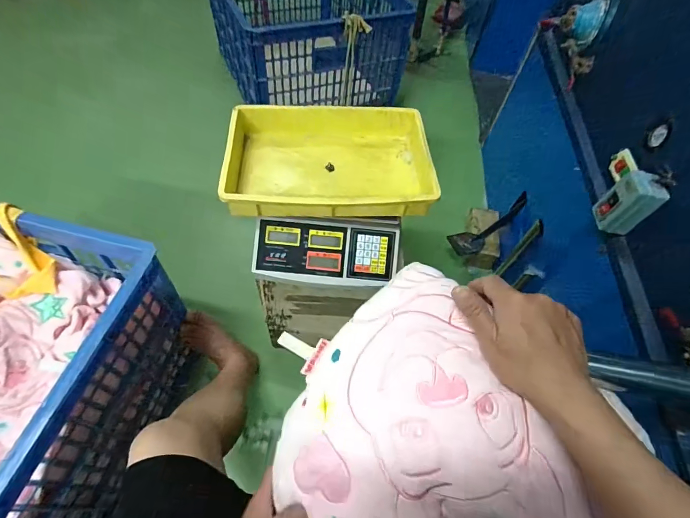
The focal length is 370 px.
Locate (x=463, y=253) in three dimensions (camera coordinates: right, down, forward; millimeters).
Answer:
(383, -17, 1180)

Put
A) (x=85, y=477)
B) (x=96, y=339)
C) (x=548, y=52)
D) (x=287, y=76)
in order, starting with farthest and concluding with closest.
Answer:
1. (x=287, y=76)
2. (x=548, y=52)
3. (x=85, y=477)
4. (x=96, y=339)

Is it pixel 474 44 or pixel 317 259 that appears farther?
pixel 474 44

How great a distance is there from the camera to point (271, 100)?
1.372m

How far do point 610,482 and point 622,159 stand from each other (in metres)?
0.650

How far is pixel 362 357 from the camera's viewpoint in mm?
355

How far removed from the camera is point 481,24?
1849mm

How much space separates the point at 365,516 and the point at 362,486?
0.028m

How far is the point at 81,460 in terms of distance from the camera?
2.048 feet

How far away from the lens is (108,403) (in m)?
0.668

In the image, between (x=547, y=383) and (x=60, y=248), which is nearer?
(x=547, y=383)

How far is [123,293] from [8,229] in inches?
11.74

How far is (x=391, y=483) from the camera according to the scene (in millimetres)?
324

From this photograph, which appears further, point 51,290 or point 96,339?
point 51,290

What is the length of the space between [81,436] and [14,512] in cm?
11.6

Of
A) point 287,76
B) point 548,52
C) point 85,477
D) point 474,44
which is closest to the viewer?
point 85,477

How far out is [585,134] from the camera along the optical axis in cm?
83.7

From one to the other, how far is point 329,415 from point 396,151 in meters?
0.546

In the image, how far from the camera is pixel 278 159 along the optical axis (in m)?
0.709

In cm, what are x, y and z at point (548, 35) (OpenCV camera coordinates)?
(62.5, -68.7, 112.2)

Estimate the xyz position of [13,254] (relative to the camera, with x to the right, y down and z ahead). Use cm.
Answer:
(-64.0, -0.9, 70.4)

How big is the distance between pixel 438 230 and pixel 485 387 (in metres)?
1.414

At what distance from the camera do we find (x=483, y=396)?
330 millimetres
